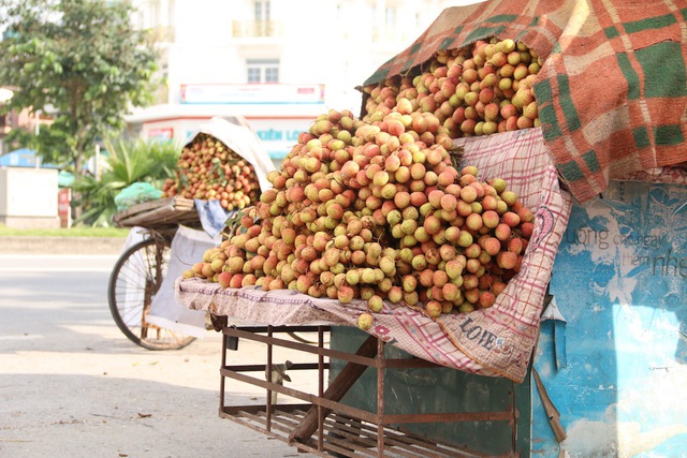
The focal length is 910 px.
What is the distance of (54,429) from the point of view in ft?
17.8

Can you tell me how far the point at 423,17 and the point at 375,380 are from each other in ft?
128

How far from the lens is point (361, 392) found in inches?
179

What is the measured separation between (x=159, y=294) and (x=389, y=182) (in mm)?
4484

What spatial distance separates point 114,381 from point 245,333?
320cm

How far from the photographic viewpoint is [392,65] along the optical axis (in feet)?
16.6

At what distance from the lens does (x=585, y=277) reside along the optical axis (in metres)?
3.53

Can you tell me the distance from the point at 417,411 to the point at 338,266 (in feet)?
3.14

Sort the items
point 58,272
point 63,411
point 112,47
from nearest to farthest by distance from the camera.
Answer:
point 63,411
point 58,272
point 112,47

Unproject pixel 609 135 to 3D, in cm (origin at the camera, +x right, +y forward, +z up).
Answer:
(101, 347, 35)

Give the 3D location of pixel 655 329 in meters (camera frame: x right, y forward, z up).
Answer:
(1.24, 3.64, -0.40)

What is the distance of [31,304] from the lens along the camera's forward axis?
12148mm

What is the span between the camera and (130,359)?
810 cm

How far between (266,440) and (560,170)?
271 cm

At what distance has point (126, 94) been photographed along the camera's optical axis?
29.9 metres

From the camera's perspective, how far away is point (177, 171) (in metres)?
8.19

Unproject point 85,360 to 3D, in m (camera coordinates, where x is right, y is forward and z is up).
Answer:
(-2.25, 7.96, -1.15)

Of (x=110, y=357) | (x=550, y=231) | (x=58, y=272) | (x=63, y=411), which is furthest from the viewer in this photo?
(x=58, y=272)

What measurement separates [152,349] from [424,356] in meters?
5.44

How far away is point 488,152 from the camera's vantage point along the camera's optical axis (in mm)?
4066

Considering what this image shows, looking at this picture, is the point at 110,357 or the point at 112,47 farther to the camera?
the point at 112,47

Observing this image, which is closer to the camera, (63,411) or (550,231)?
(550,231)
